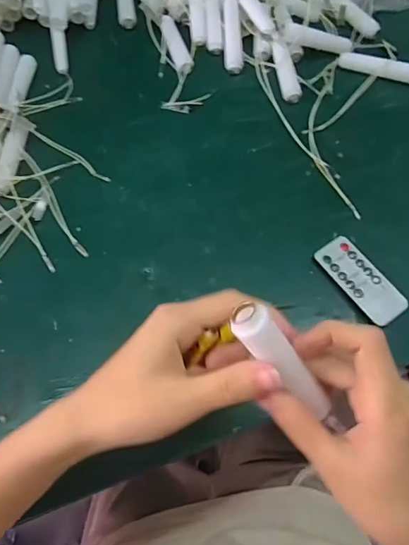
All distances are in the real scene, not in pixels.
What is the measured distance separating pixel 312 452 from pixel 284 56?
0.426m

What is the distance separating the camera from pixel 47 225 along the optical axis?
1.356 ft

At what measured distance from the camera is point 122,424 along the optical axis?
0.230 m

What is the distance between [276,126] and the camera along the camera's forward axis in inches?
18.28

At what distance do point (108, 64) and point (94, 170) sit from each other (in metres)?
0.168

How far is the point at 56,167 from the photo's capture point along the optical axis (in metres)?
0.439

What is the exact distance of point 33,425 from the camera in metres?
0.243

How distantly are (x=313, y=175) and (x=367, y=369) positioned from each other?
271 millimetres

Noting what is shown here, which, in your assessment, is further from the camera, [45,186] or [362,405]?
[45,186]

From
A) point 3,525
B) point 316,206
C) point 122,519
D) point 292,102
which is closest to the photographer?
point 3,525

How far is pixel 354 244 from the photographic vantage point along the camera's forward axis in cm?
40.8

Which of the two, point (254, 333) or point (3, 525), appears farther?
point (3, 525)

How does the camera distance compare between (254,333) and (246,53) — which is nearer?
(254,333)

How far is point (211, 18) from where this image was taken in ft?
1.650

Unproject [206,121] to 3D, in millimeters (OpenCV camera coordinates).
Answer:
(3, -166, 467)

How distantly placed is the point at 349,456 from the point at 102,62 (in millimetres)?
502

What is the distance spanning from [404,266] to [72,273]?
0.305m

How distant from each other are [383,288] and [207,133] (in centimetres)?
23.8

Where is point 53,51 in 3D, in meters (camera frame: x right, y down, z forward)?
(-0.178, -0.260, 0.492)

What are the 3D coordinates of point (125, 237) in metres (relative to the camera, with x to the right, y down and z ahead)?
(-0.076, -0.034, 0.411)

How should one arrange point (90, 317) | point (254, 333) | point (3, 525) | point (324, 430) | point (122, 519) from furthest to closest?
1. point (122, 519)
2. point (90, 317)
3. point (3, 525)
4. point (324, 430)
5. point (254, 333)

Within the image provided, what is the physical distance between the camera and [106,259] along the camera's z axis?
40.3cm

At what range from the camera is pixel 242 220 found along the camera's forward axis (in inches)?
16.39
